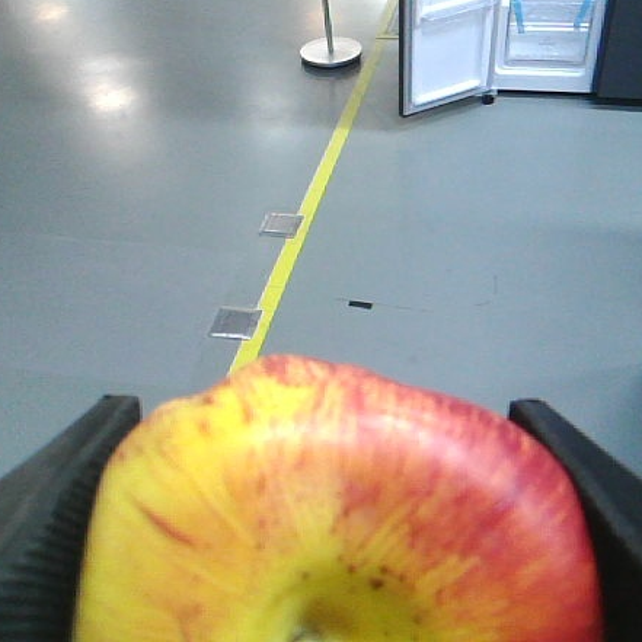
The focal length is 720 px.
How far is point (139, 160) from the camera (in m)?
2.561
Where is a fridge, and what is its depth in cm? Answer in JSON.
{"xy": [498, 16], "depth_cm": 251.3}
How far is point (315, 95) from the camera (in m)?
2.868
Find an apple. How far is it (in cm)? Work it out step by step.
Position in the image: (310, 500)
Opposite edges: (96, 499), (577, 499)
Size in pixels = 577 - 96 = 481 px
True size ≈ 5.9 cm
Distance = focal length × true size / size in pixels = 720 × 5.9 / 481 = 8.8 cm
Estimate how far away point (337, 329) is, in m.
1.821
